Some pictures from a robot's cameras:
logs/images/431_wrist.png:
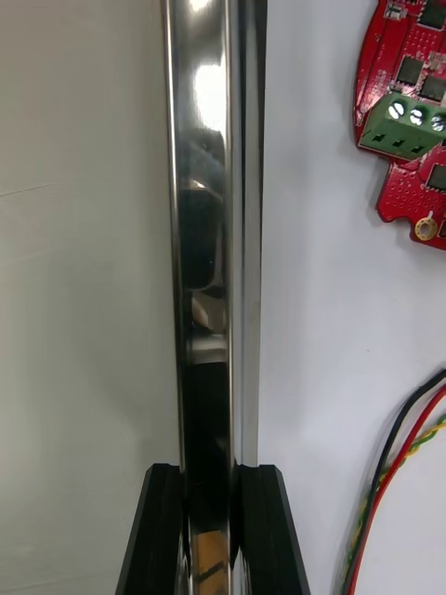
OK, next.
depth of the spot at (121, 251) 12.9 cm
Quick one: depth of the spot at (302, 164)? 12.4 cm
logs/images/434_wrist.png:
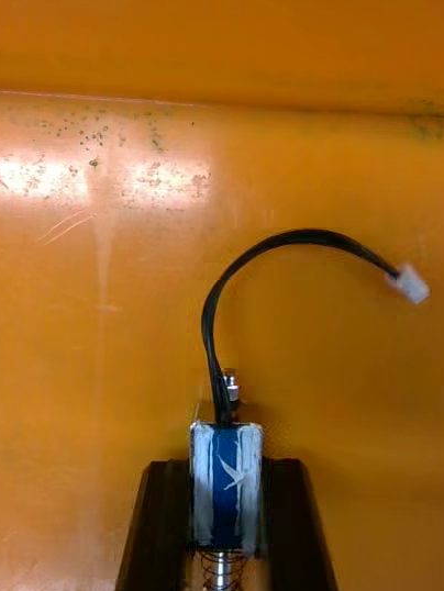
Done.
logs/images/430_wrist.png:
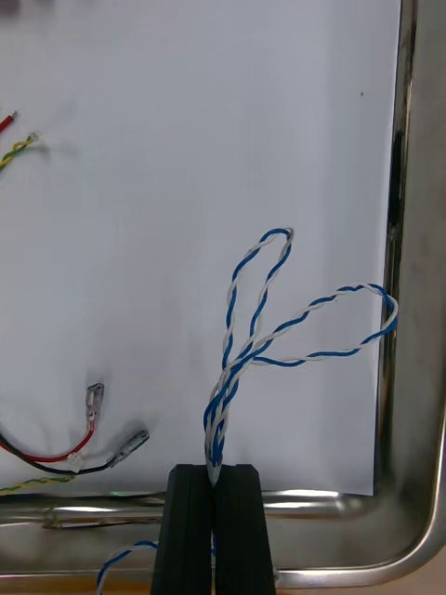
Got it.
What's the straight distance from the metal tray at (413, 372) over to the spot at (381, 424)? 3.3 cm
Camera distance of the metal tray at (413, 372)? 14.6 cm
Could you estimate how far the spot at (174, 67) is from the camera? 13.1 cm
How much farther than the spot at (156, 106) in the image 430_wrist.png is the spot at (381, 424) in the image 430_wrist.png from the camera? 3.0 cm
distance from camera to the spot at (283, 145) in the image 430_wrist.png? 13.8 cm
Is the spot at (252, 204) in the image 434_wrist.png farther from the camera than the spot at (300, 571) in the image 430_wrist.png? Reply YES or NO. NO
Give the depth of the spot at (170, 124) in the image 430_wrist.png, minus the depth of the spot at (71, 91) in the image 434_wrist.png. 3.9 cm
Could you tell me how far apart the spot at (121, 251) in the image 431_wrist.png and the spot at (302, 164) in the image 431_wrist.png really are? 6.9 cm
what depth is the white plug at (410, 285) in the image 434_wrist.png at 10.0 cm
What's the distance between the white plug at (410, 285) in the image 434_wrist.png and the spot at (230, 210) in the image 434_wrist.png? 4.6 cm
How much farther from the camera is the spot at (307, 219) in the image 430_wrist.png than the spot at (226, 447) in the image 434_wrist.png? 5.0 cm
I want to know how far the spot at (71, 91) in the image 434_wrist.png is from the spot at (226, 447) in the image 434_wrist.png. 8.7 cm
